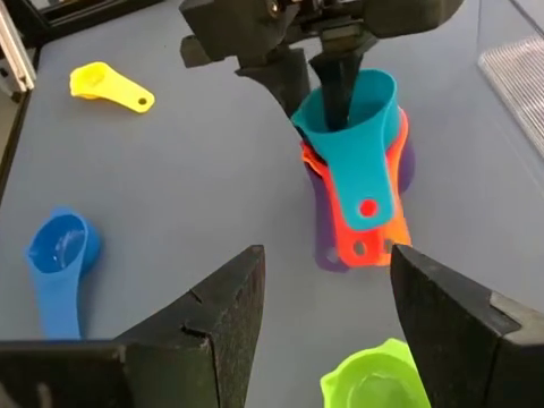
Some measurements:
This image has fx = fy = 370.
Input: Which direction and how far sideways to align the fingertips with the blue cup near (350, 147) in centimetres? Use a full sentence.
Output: The lateral offset of the blue cup near (350, 147) from the gripper fingertips is 1.9 centimeters right.
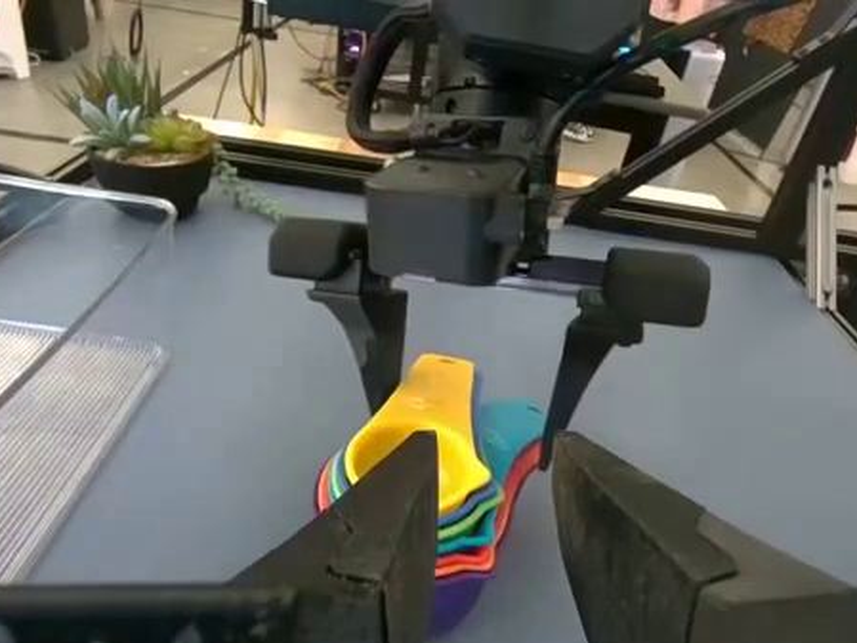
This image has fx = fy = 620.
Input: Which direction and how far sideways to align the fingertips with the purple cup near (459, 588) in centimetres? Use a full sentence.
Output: The lateral offset of the purple cup near (459, 588) from the gripper fingertips is 0.3 centimeters left.
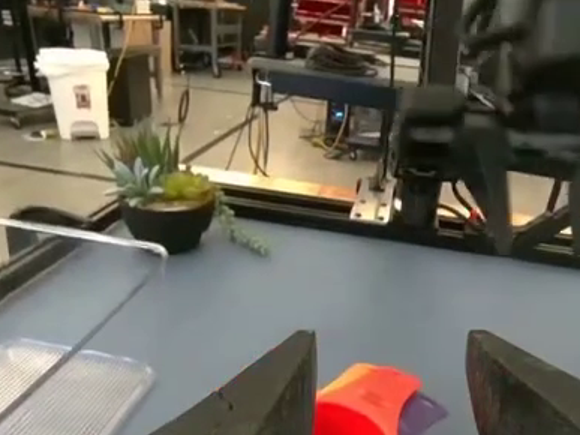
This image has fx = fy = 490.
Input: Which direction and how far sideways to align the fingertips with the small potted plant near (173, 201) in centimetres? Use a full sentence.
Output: The lateral offset of the small potted plant near (173, 201) from the gripper fingertips is 19.3 centimeters left.
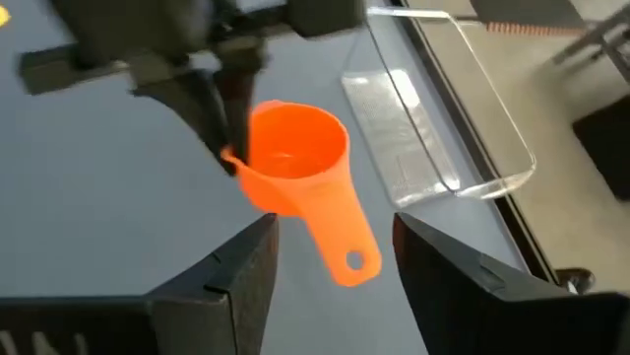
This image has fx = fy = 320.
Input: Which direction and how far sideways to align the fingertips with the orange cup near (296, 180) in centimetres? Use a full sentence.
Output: The lateral offset of the orange cup near (296, 180) from the gripper fingertips is 2.0 centimeters left.
